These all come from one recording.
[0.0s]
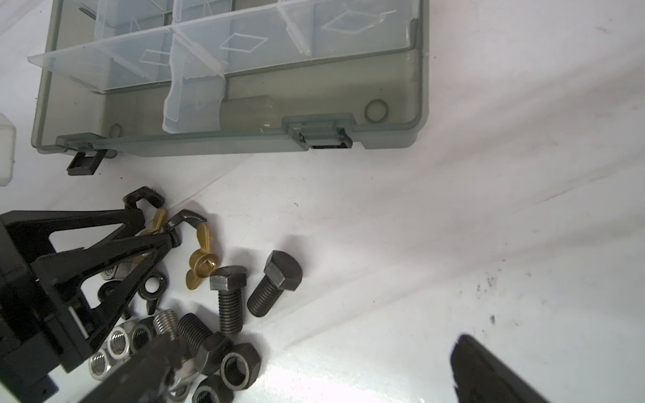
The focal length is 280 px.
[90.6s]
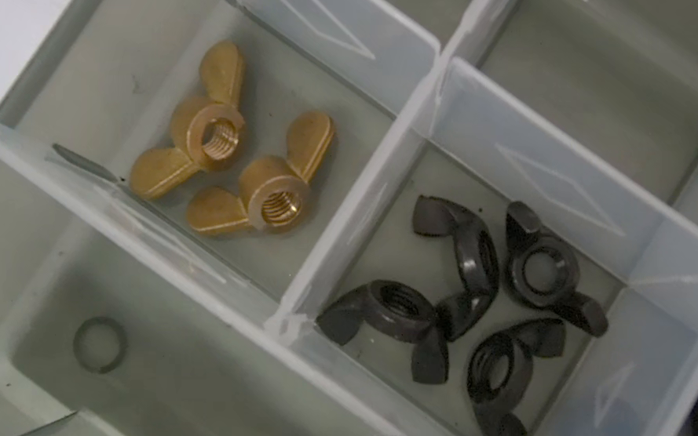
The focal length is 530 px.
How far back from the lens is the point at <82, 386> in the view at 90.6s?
Its depth is about 15.8 cm.
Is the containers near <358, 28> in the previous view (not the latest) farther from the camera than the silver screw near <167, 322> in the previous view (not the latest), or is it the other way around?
The silver screw sits farther back.
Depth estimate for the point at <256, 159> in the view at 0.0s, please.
That's 21.2 cm.
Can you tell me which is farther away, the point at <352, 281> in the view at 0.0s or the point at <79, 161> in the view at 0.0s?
It's the point at <79, 161> in the view at 0.0s.
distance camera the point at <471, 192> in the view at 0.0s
About 16.8 cm.
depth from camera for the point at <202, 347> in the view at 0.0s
The camera is 18.6 cm from the point at <202, 347> in the view at 0.0s.
